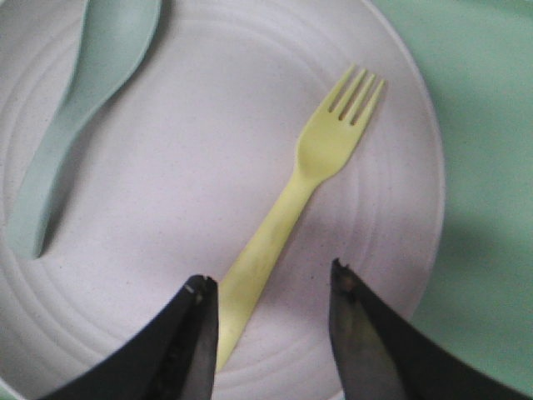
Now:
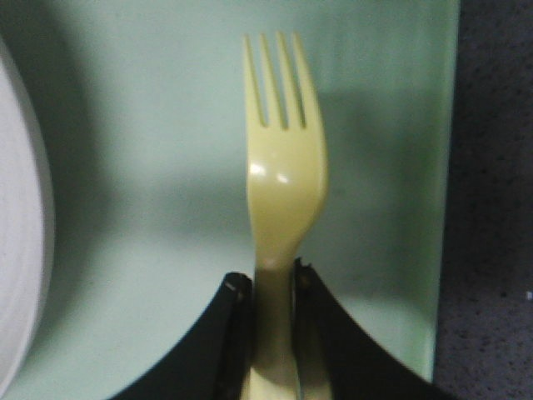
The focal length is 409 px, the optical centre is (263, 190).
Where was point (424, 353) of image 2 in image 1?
out of view
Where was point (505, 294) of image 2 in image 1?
out of view
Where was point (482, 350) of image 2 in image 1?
out of view
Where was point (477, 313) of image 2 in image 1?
out of view
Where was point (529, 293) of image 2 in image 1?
out of view
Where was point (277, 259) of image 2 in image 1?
moved
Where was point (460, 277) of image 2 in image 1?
out of view
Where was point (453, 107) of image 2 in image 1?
out of view
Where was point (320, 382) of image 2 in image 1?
on the gripper
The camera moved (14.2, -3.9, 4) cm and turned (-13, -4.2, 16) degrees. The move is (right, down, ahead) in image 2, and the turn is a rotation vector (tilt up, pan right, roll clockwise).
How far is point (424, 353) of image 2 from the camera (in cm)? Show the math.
In image 1: out of view, so can't triangulate
Depth by eye ≈ 15.2 cm
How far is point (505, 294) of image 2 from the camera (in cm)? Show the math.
In image 1: out of view, so can't triangulate
Depth by eye ≈ 15.3 cm
